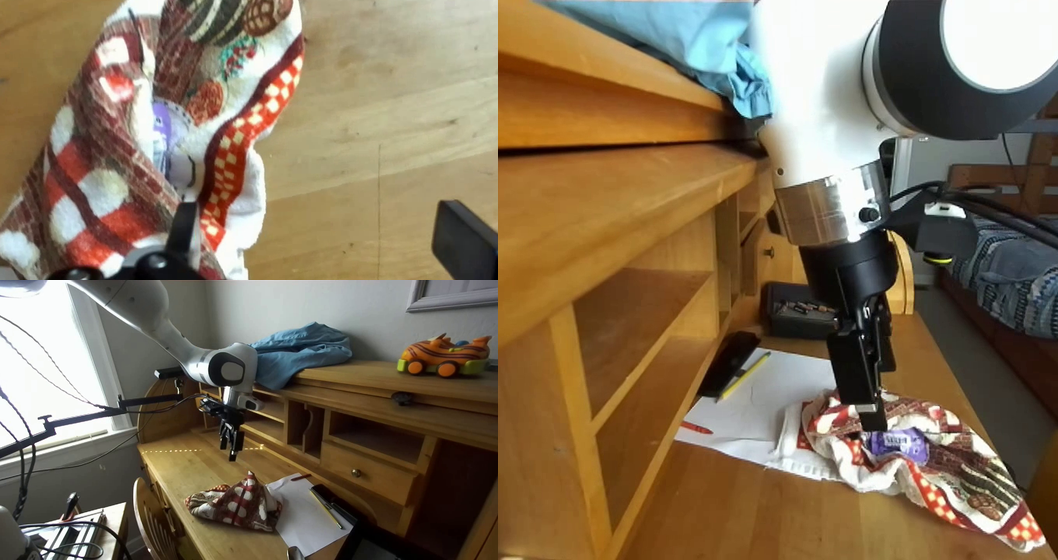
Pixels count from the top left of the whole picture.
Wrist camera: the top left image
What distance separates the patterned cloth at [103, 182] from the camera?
Looks like 25.2 cm.
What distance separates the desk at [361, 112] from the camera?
Looks like 30.9 cm.
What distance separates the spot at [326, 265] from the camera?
Looks like 31.3 cm.
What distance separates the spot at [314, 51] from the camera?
Looks like 31.0 cm.
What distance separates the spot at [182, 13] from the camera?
Looks like 27.0 cm.
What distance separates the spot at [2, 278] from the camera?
Looks like 31.8 cm.
